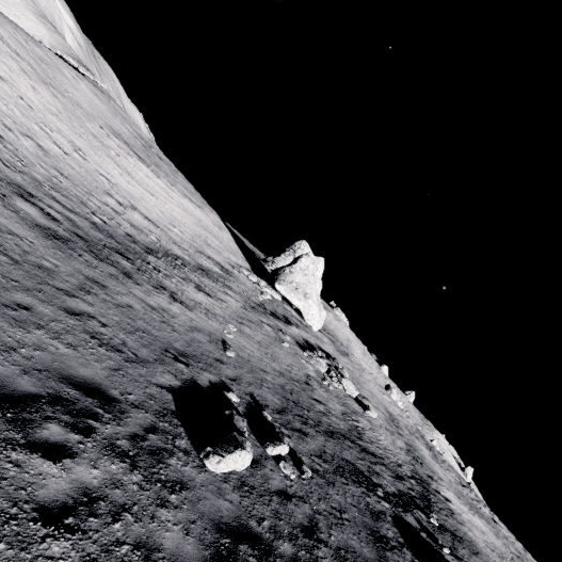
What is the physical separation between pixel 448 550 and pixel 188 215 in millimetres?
28921

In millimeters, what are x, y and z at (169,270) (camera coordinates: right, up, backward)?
(-6038, 558, -18408)

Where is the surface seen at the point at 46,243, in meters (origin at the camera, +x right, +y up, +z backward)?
(-7.95, 1.25, -11.61)

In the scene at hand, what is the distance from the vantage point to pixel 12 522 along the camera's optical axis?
4.28m

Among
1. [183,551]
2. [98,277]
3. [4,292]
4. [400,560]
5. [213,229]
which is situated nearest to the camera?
[183,551]

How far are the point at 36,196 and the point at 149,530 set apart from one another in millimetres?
13847

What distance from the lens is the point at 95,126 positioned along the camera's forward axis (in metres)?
28.8

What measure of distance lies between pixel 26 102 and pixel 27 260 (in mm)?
17084

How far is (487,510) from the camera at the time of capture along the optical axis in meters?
28.6

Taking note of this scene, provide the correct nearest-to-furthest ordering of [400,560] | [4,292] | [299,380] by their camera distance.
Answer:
[4,292]
[400,560]
[299,380]

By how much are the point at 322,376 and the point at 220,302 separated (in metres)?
7.89

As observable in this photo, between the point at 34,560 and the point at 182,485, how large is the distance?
2936 mm

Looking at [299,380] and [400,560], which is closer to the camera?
[400,560]

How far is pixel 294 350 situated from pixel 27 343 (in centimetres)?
1651

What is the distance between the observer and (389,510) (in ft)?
40.8

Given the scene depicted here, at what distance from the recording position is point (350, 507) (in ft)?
35.1

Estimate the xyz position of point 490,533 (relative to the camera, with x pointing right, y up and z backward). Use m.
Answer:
(12.57, -15.23, -20.32)

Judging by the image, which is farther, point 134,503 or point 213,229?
point 213,229

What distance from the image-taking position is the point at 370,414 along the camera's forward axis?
815 inches

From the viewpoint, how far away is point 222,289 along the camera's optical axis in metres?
22.4

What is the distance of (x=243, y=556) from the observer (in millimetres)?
6353

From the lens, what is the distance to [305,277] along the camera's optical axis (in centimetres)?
3228

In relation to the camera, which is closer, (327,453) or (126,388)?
(126,388)
